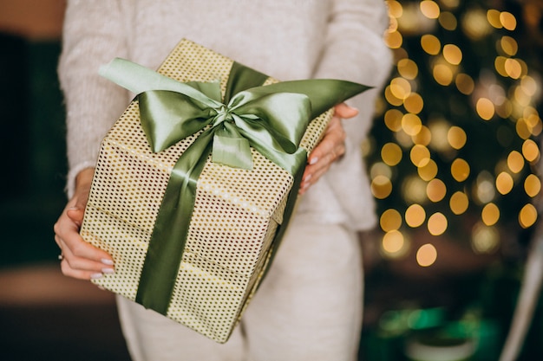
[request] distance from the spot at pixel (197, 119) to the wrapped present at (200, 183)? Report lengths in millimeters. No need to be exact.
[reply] The distance is about 90 mm.
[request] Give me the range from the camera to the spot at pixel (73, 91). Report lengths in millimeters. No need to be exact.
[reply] 1209 mm, roughly.
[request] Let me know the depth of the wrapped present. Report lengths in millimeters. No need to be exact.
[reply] Close to 987 mm.
